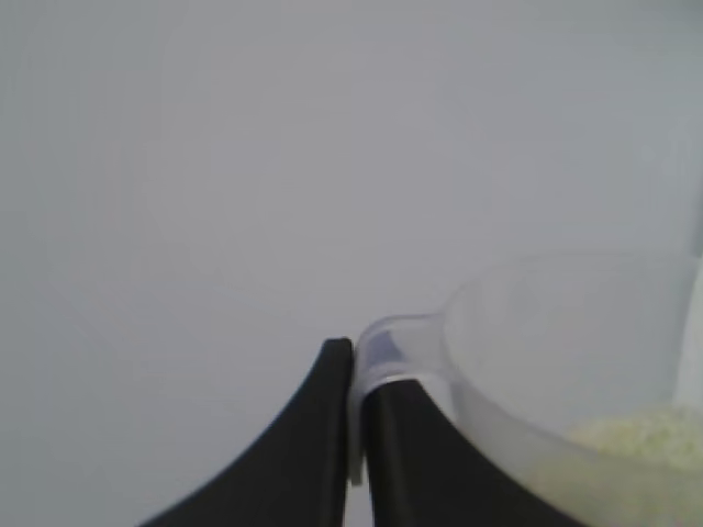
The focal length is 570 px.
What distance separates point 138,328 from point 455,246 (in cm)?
30.0

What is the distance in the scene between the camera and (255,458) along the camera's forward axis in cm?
7.7

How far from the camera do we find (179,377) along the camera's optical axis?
502 mm

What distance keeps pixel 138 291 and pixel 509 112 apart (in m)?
0.393

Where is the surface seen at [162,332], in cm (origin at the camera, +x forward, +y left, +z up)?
(50.1, 17.3, -7.4)

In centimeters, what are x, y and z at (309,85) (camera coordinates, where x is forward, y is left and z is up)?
(53.7, 4.7, 15.4)

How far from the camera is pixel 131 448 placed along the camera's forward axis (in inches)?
19.33

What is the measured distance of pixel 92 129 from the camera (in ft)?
1.639

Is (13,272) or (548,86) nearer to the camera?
(13,272)

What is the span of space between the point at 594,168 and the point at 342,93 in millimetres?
270

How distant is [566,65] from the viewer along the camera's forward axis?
1.929ft

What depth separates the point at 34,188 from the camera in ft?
1.605

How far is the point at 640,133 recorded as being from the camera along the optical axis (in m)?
0.598

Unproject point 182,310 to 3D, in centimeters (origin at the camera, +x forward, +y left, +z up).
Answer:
(50.5, 15.6, -5.5)

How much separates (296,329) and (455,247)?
0.566ft

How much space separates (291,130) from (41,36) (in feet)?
0.746

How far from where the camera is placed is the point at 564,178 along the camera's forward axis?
22.80 inches

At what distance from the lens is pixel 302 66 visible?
53.7 centimetres

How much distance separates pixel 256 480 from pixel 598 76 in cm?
62.1
